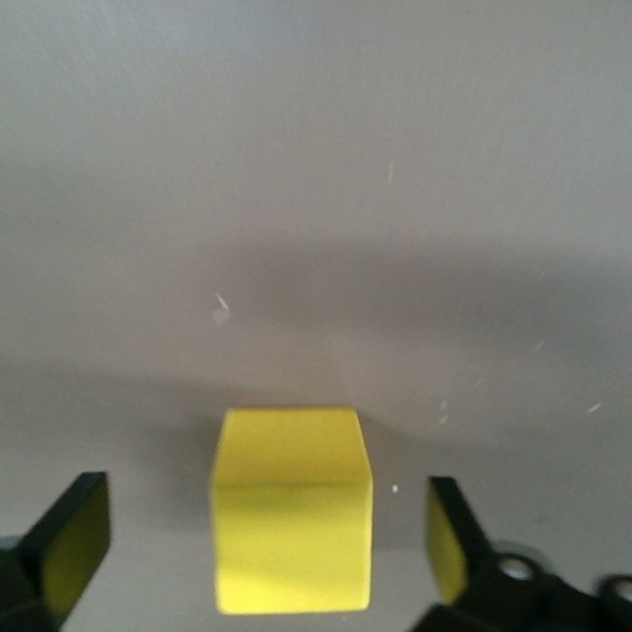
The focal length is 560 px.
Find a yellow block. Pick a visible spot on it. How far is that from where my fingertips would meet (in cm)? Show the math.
Where the fingertips would meet: at (273, 491), depth ~ 16.4 cm
Yellow block: at (292, 487), depth ~ 16.5 cm
Ahead = object depth - fingertip depth = 16.5 - 16.4 = 0.1 cm
Right of the fingertips ~ 0.6 cm
Down from the fingertips ~ -0.1 cm
Total distance = sqrt(ahead**2 + right**2 + down**2) = sqrt(0.1**2 + 0.6**2 + (-0.1)**2) = 0.6 cm
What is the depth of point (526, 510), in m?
0.229
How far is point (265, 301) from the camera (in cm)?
20.7
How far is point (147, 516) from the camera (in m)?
0.229
